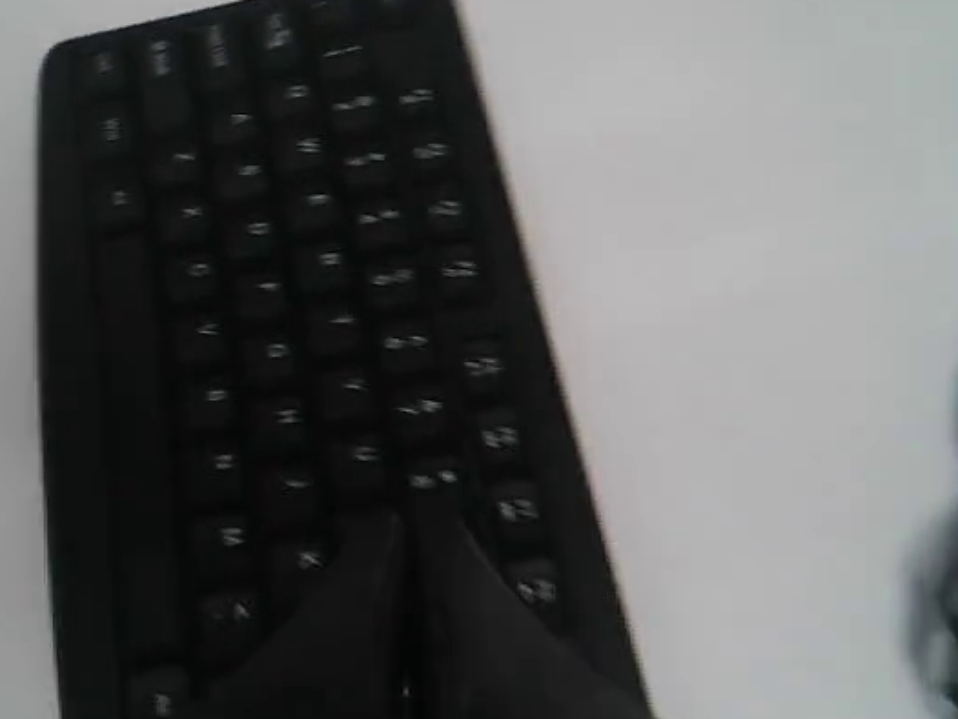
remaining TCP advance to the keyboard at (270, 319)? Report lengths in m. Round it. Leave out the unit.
0.14
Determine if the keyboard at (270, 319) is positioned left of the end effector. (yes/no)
yes
